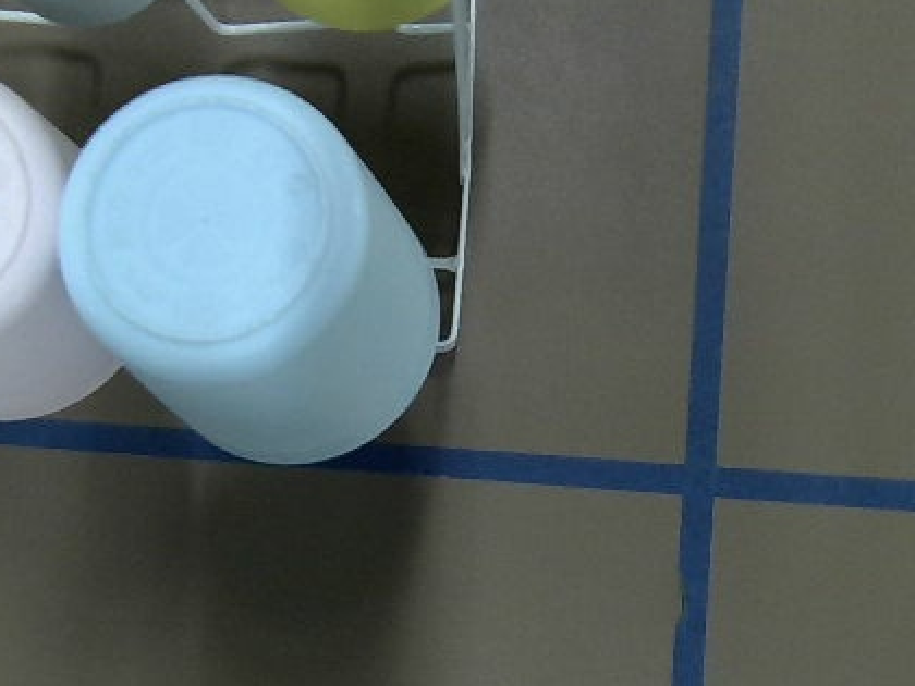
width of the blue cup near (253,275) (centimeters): 5.7
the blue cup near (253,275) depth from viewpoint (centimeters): 17.6
